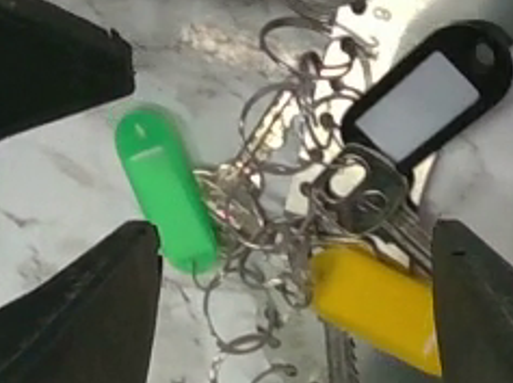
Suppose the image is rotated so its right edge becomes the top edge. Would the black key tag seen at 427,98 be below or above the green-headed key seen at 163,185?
Above.
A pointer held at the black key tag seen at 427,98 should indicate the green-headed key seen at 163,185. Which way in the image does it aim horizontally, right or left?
Left.
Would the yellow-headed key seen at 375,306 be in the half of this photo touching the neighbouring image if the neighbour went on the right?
Yes.
